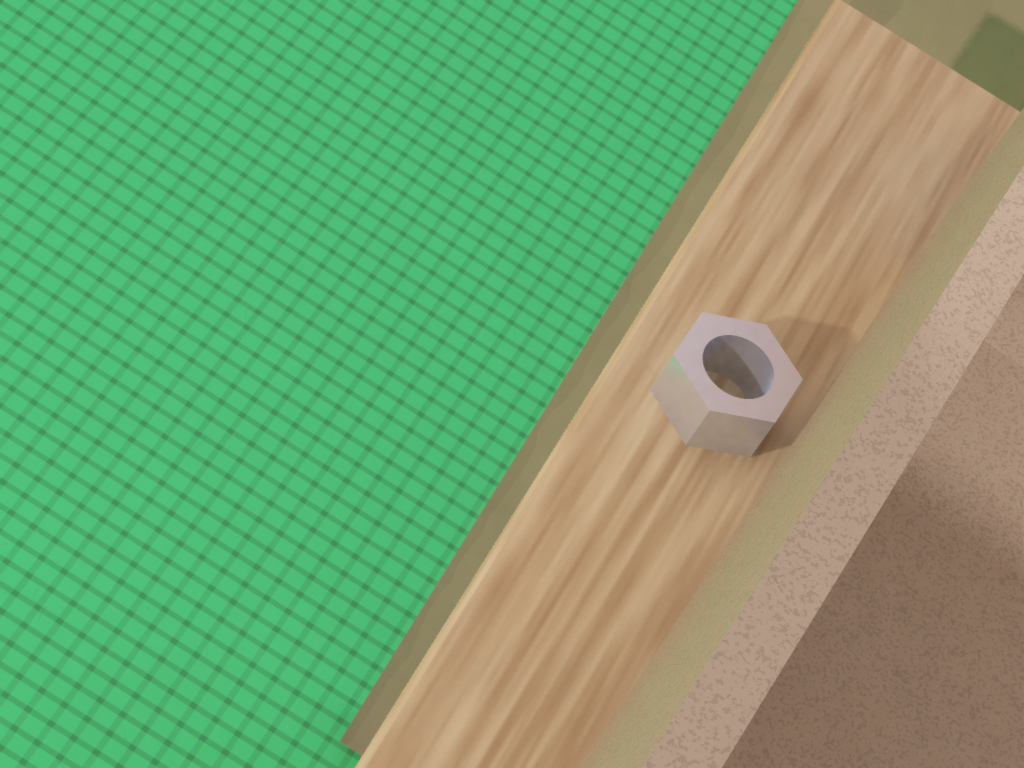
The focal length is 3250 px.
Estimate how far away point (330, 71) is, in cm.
172.1
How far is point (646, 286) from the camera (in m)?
1.208
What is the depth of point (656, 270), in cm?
120.1
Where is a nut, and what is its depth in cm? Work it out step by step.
Position in the image: (741, 364)
Endpoints: (687, 444), (766, 325)
Span in the image = √((766 - 687)² + (444 - 325)²) = 143 px
Real span ≈ 4.0 cm
Distance = focal length × real span / span in the image = 3250 × 4.0 / 143 = 90.9 cm
